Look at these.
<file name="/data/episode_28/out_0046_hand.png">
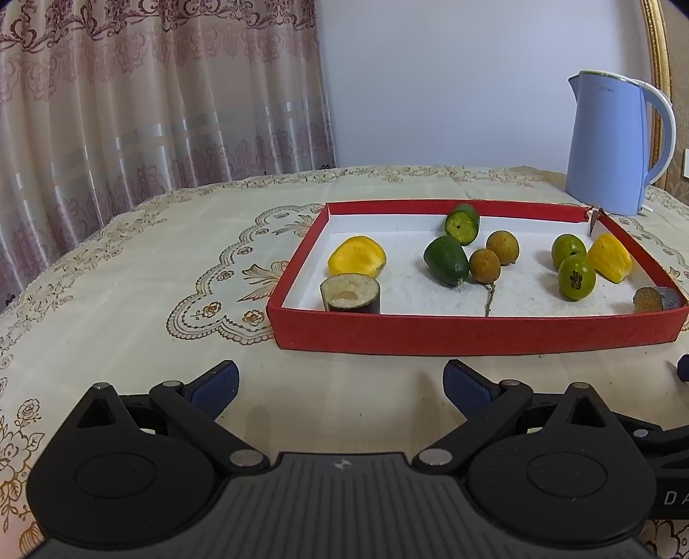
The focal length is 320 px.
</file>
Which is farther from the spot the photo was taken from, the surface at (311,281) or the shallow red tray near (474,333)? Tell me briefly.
The surface at (311,281) sits farther back.
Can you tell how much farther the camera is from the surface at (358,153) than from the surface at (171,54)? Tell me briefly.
The surface at (358,153) sits 59.3 centimetres further back.
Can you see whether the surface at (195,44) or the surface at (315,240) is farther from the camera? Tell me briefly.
The farther one is the surface at (195,44).
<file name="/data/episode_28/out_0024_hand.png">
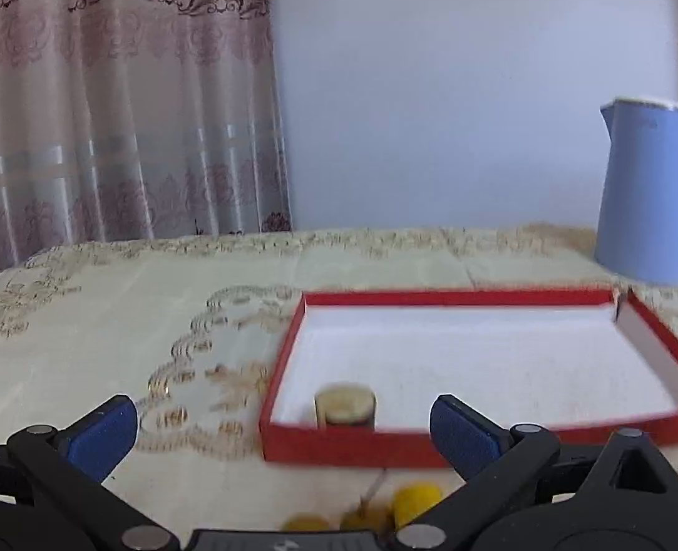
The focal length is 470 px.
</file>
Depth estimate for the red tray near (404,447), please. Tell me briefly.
About 24.5 centimetres.
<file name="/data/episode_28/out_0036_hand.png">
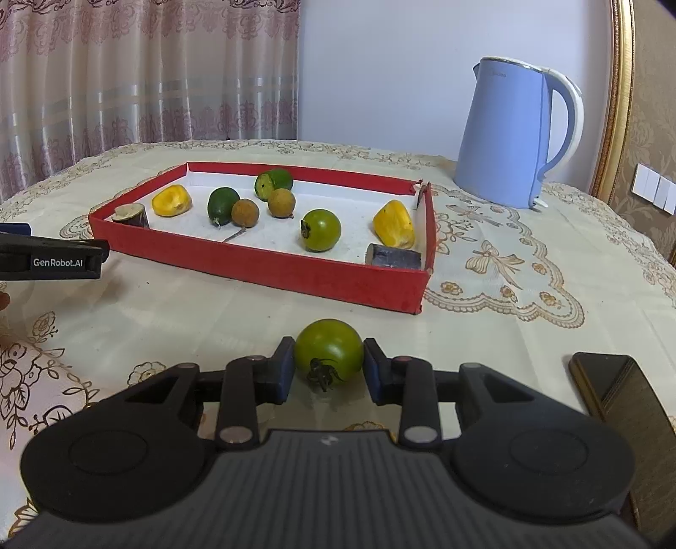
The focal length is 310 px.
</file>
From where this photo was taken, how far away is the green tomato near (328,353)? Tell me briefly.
About 11.9 centimetres.
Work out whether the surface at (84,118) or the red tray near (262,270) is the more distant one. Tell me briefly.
The surface at (84,118), it's more distant.
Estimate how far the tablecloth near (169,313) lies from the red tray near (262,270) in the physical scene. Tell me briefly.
7.2 centimetres
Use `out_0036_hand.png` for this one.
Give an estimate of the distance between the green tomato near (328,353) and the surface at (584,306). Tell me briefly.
About 25.9 centimetres.
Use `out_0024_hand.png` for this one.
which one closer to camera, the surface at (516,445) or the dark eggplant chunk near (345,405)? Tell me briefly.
I'd say the surface at (516,445).
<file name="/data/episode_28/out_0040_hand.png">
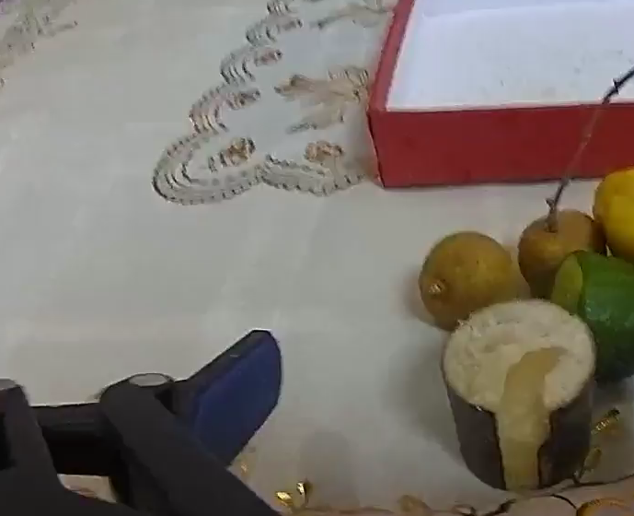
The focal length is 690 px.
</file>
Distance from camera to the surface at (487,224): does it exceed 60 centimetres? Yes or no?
No
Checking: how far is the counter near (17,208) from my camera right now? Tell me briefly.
Roughly 32.1 centimetres.
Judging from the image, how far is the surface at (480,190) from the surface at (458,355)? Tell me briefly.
Around 11.4 centimetres, point to point.
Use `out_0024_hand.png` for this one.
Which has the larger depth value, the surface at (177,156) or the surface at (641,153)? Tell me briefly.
The surface at (177,156), it's more distant.
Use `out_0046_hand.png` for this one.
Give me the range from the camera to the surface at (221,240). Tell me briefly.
I'd estimate 37.4 centimetres.
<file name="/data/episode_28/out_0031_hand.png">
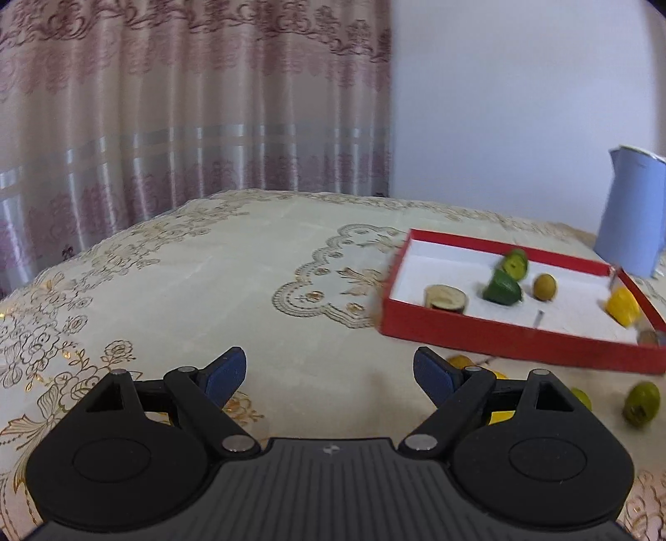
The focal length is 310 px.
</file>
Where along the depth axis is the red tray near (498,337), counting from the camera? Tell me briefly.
The depth is 20.9 centimetres.
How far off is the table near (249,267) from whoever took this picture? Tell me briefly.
36.1 centimetres, roughly.
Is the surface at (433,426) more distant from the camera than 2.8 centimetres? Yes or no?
Yes
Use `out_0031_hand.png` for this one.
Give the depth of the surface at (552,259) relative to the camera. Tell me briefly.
Approximately 33.2 centimetres.
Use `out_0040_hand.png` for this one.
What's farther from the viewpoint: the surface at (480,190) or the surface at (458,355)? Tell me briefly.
The surface at (480,190), by depth.
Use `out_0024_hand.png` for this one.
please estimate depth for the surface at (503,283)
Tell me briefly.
Maybe 51.9 centimetres.
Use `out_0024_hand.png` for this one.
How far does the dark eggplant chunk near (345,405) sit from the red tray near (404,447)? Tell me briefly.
Straight line: 4.2 centimetres.
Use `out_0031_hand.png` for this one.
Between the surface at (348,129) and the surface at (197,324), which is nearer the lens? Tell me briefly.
The surface at (197,324) sits closer.
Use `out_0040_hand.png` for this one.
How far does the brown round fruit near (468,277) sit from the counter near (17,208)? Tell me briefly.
Roughly 23.8 centimetres in a straight line.
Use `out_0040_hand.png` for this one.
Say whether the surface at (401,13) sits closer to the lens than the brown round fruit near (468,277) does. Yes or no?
No
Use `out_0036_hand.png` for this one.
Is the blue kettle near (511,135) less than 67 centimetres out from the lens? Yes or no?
Yes
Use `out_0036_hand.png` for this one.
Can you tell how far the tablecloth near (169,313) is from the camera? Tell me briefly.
Maybe 19.5 centimetres.
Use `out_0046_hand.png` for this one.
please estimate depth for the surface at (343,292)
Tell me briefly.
Depth: 19.0 centimetres.
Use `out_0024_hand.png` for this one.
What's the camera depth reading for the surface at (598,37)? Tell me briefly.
About 100.6 centimetres from the camera.
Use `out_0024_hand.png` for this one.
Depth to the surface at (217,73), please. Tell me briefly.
119.8 centimetres or so.
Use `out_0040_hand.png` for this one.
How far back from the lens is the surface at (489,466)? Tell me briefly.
I'd say 15.1 centimetres.
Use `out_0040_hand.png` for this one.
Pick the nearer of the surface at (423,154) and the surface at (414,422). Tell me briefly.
The surface at (414,422) is the nearer one.
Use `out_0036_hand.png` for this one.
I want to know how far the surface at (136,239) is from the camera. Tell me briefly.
The camera is 23.3 centimetres from the surface at (136,239).
